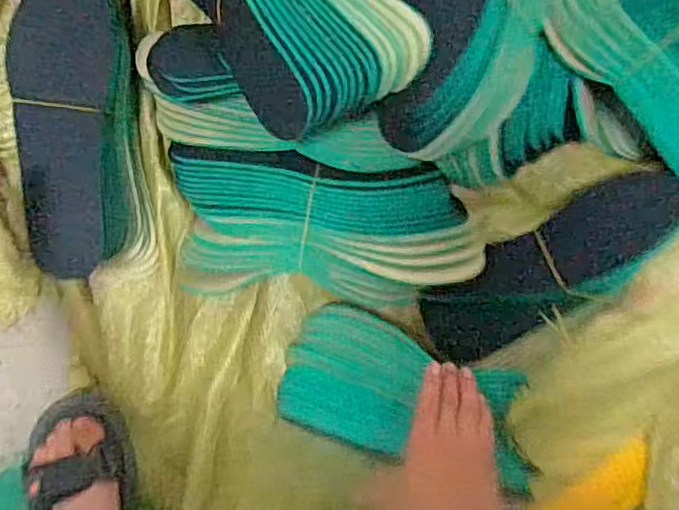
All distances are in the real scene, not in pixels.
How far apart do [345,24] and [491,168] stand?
0.215 m

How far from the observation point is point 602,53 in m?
0.559

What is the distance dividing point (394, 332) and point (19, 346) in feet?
1.330

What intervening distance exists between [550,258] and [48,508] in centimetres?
57.1

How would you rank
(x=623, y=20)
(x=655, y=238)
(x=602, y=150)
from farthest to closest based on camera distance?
1. (x=602, y=150)
2. (x=655, y=238)
3. (x=623, y=20)

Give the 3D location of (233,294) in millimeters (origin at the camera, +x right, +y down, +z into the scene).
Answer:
(-115, 42, 666)

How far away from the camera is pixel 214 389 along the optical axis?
0.649 m

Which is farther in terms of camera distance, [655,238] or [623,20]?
[655,238]

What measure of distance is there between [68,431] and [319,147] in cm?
39.8

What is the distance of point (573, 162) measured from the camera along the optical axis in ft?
2.220

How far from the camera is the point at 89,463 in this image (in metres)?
0.651

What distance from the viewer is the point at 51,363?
0.676 m

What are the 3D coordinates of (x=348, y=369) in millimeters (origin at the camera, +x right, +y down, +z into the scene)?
(9, 118, 652)

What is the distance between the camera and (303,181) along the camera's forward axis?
0.588 m

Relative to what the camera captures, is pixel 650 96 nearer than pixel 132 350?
Yes

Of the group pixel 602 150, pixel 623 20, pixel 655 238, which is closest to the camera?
pixel 623 20

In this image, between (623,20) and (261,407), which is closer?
(623,20)

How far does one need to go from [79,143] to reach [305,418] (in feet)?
1.153

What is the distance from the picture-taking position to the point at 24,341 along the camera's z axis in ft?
2.183

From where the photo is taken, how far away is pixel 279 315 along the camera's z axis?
2.216ft

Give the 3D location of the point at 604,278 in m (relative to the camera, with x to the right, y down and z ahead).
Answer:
(0.261, 0.022, 0.623)

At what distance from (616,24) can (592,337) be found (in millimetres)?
290

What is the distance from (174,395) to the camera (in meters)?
0.677
